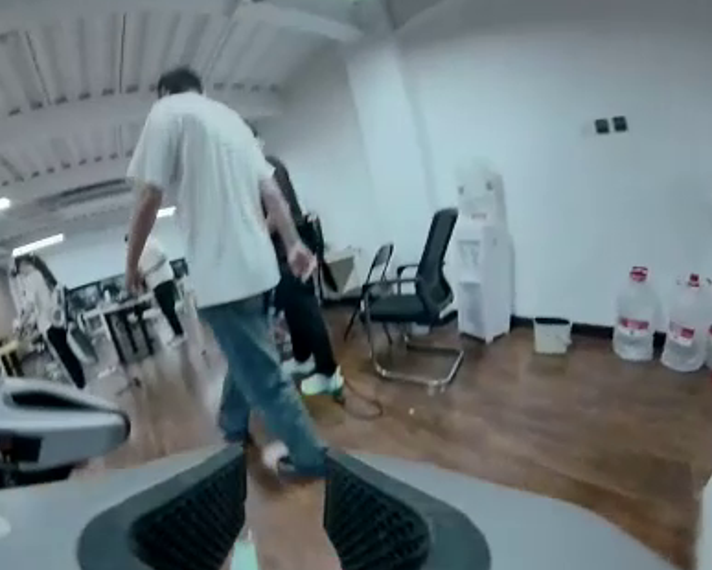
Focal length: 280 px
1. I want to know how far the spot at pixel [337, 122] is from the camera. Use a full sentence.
The camera sees the spot at pixel [337, 122] at a depth of 2.485 meters.
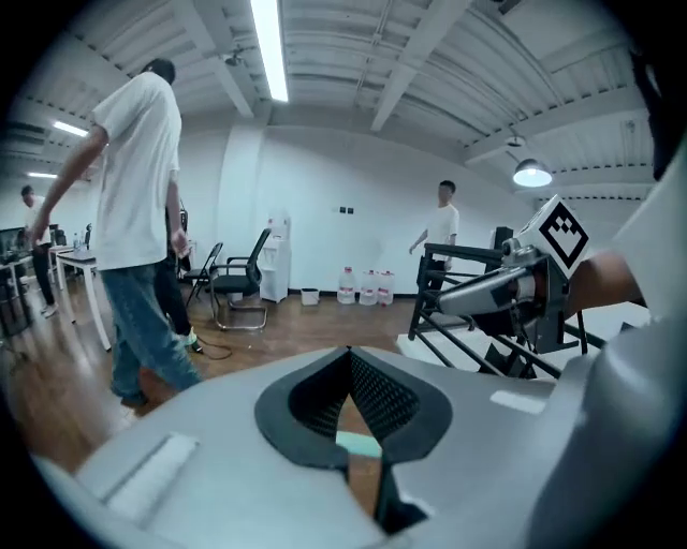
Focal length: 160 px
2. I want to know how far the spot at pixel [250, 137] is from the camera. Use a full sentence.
The camera sees the spot at pixel [250, 137] at a depth of 1.518 meters.
